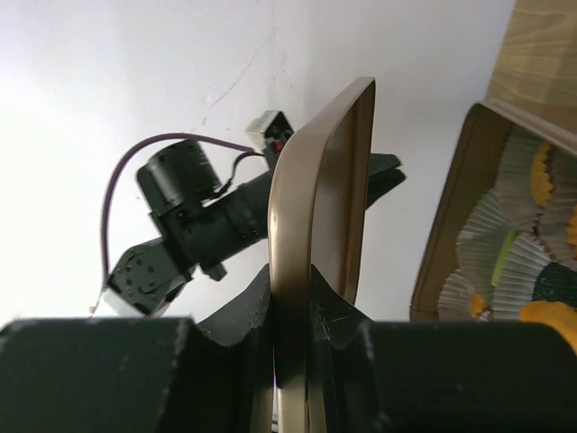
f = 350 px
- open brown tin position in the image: (448,226)
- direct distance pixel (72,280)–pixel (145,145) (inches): 14
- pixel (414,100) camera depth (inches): 17
